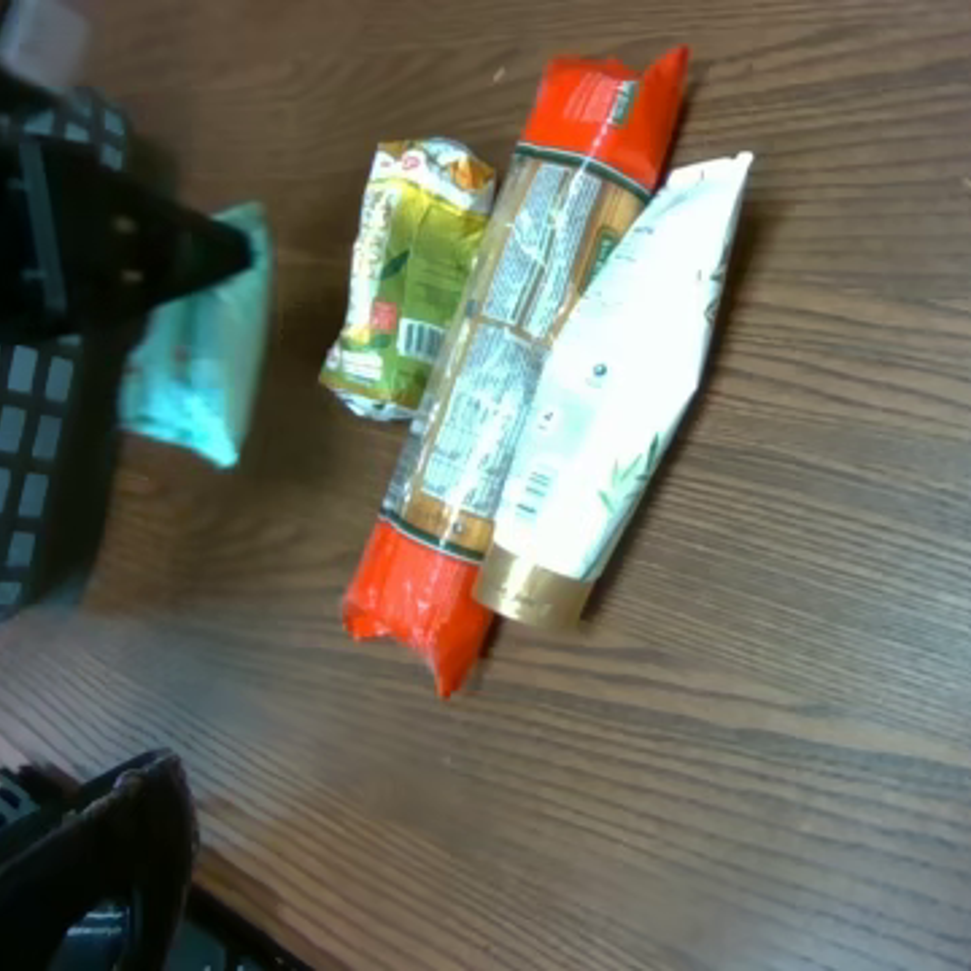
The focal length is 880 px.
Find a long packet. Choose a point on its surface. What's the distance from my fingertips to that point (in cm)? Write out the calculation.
Where the fingertips would meet: pixel (613, 802), depth ≈ 9.5 cm
Long packet: pixel (602, 122), depth ≈ 38.5 cm
Forward = object depth - fingertip depth = 38.5 - 9.5 = 29.0 cm
Right of the fingertips ≈ -0.5 cm
Down from the fingertips ≈ -19.3 cm
Total distance = √(forward² + right² + down²) = √(29.0² + (-0.5)² + (-19.3)²) = 34.8 cm
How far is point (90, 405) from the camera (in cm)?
56.5
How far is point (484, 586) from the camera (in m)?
0.370
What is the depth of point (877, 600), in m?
0.335
